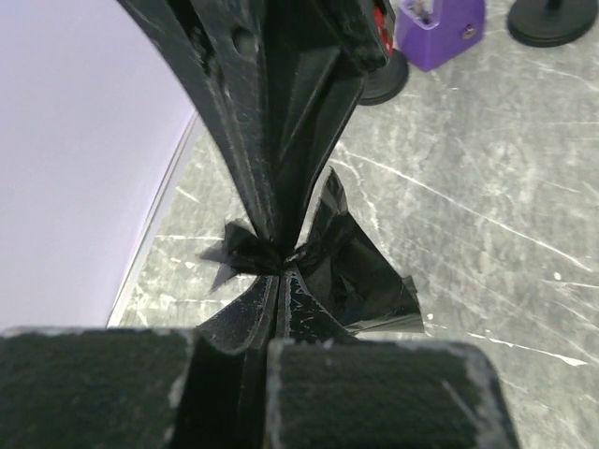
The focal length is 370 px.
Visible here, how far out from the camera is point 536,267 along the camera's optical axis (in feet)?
1.345

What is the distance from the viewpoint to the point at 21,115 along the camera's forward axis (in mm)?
453

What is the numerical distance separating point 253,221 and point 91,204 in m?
0.523

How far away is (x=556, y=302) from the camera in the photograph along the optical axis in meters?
0.391

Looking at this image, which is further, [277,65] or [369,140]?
[369,140]

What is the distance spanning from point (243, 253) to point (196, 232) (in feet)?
1.560

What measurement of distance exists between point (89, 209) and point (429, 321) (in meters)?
0.516

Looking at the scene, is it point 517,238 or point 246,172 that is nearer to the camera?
point 246,172

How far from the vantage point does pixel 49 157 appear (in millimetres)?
494

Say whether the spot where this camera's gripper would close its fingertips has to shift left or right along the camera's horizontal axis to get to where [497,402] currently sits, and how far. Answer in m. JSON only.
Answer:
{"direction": "right", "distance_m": 0.023}

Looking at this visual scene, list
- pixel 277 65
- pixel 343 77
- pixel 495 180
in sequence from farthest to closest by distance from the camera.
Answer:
pixel 495 180
pixel 343 77
pixel 277 65

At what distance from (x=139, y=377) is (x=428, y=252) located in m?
0.461

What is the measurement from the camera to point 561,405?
359 millimetres

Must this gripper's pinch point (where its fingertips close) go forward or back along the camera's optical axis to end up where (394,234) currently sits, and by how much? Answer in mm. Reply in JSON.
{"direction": "forward", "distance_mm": 331}

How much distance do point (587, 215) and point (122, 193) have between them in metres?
0.660

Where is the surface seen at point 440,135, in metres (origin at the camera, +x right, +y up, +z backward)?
(0.199, 0.128, -0.510)

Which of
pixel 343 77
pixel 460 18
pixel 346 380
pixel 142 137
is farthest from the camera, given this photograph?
pixel 142 137

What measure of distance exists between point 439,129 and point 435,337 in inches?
11.17

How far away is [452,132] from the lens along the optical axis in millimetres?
505

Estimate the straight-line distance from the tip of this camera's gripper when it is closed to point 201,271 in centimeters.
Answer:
43.9

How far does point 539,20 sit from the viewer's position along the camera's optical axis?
0.507 meters

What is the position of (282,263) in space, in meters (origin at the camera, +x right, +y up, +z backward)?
(-0.006, -0.014, -0.143)

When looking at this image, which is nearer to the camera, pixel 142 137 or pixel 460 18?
pixel 460 18

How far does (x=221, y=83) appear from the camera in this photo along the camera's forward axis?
11.7 centimetres

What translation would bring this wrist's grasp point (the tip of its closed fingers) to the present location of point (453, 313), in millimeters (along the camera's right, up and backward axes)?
(185, -83, -272)

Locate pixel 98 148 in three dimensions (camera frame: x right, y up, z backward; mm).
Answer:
(-308, 121, -561)

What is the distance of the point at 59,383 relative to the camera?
0.103ft
